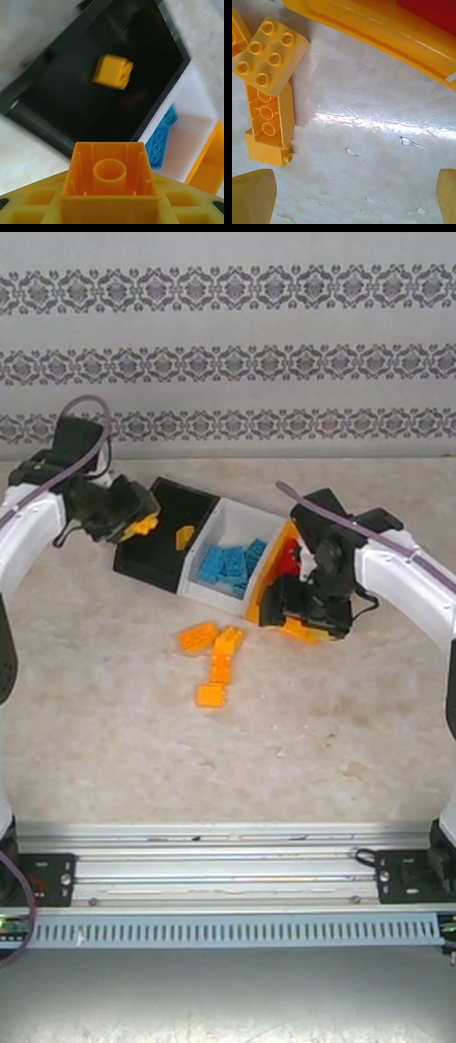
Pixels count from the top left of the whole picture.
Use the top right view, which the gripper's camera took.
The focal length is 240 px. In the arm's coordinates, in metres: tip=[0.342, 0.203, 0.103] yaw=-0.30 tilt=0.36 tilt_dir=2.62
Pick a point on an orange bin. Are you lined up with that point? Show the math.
Orange bin: pixel (390, 25)
Going straight down, the gripper lands at: (398, 95)
Gap right in the picture: about 0.000 m
Gap up in the picture: about 0.054 m
Picture right, in the arm's axes = (cos(yaw), sin(yaw)) = (cos(-0.30), sin(-0.30)) = (0.955, -0.296)
Picture up, in the arm's axes = (-sin(yaw), cos(yaw)) = (0.296, 0.955)
Move = gap right * picture right + gap up * picture up = 0.000 * (0.955, -0.296) + 0.054 * (0.296, 0.955) = (0.016, 0.052) m
Target = tip + move = (0.342, 0.203) + (0.016, 0.052) = (0.358, 0.255) m
Distance to move = sqrt(0.016^2 + 0.052^2) = 0.054 m
Lined up (within 0.02 m)? 0.054 >= 0.02, so no
